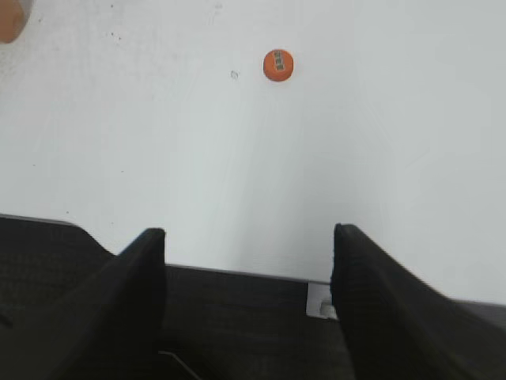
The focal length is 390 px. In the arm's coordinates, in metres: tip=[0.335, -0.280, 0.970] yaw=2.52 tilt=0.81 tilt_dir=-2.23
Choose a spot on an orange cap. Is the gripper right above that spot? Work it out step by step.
Orange cap: at (278, 62)
Where the gripper would land: (229, 325)
Gap right in the image ≈ 0.039 m
Gap up in the image ≈ 0.216 m
Image right, in the arm's axes = (cos(yaw), sin(yaw)) = (cos(2.52), sin(2.52)) = (-0.813, 0.582)
Image up, in the arm's axes = (-sin(yaw), cos(yaw)) = (-0.582, -0.813)
Move = gap right × image right + gap up × image up = 0.039 × (-0.813, 0.582) + 0.216 × (-0.582, -0.813) = (-0.157, -0.153) m
New position = tip + move = (0.335, -0.280) + (-0.157, -0.153) = (0.178, -0.433) m
Distance to move = √((-0.157)² + (-0.153)²) = 0.219 m
Lined up (within 0.02 m)? 0.219 ≥ 0.02, so no
